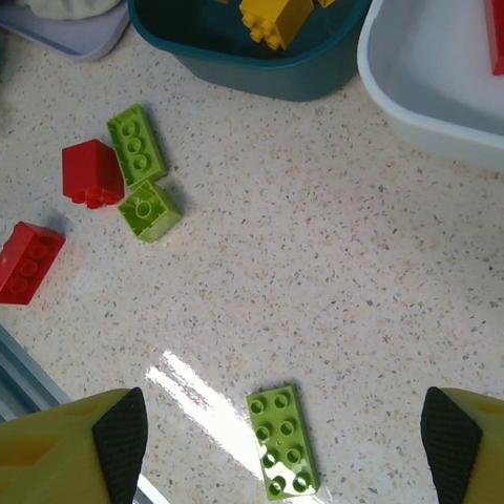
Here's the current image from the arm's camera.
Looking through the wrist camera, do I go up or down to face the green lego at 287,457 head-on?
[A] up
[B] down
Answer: B
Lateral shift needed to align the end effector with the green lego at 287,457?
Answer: right 4 mm
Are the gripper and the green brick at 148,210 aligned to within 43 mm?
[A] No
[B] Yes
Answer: A
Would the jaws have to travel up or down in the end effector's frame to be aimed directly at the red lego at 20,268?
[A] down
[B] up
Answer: A
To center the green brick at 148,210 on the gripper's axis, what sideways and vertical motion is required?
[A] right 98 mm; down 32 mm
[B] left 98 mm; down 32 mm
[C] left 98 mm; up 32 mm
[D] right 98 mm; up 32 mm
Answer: B
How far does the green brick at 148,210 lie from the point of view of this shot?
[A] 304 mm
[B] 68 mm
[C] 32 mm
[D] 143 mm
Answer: A
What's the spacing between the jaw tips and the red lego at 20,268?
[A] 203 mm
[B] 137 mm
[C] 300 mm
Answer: C
